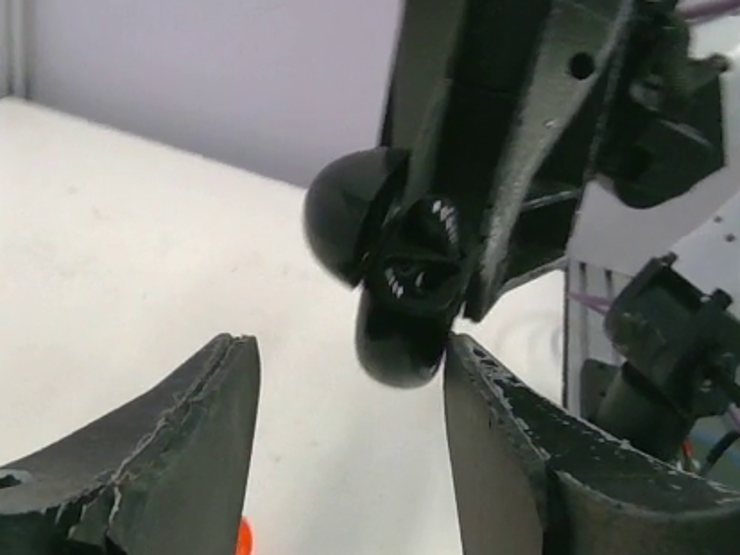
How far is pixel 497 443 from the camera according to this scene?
0.095m

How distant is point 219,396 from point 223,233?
23.17 inches

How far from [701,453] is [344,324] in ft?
0.991

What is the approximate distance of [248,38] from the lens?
2.600 feet

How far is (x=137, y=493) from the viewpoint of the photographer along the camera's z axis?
0.236ft

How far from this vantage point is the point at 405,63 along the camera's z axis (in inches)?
8.14

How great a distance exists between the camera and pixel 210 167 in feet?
2.650

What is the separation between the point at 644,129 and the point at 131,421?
28.7cm

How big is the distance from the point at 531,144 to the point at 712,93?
0.604 ft

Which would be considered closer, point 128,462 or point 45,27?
point 128,462

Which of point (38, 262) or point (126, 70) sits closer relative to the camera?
point (38, 262)

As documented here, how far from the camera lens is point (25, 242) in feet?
1.947

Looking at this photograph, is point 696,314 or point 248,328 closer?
point 696,314

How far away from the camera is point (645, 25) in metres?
0.308

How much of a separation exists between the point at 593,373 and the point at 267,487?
12.55 inches

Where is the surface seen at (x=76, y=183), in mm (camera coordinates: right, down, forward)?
(-300, -96, 703)

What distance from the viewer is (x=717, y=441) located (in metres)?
0.573

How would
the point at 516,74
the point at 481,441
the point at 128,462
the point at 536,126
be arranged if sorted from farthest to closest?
the point at 516,74 → the point at 536,126 → the point at 481,441 → the point at 128,462

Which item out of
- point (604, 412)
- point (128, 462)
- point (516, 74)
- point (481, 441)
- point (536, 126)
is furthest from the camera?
point (604, 412)

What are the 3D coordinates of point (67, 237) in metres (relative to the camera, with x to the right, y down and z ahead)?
(-0.270, -0.036, 0.616)

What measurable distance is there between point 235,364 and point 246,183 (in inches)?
27.02

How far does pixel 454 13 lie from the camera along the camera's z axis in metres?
0.208

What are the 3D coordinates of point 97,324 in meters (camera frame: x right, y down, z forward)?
(-0.206, 0.036, 0.523)
